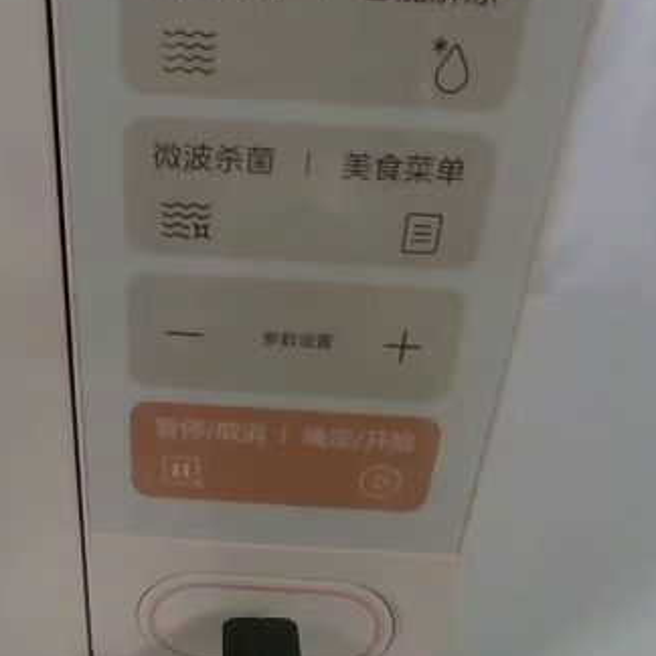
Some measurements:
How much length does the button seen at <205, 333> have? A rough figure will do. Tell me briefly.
Maybe 6 centimeters.
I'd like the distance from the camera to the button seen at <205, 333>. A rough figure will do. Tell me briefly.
14 centimeters, roughly.
